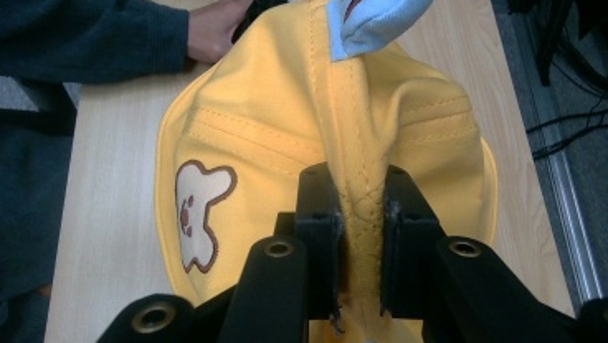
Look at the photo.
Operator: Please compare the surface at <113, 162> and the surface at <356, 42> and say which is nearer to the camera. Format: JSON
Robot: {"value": "surface at <356, 42>"}
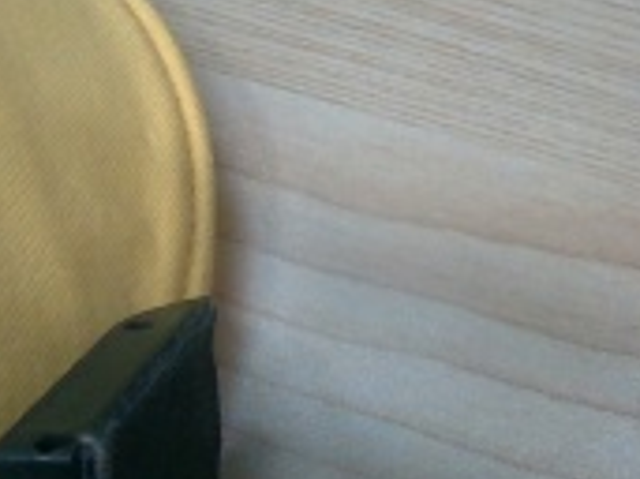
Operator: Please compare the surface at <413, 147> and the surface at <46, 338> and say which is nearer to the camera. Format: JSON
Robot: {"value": "surface at <46, 338>"}
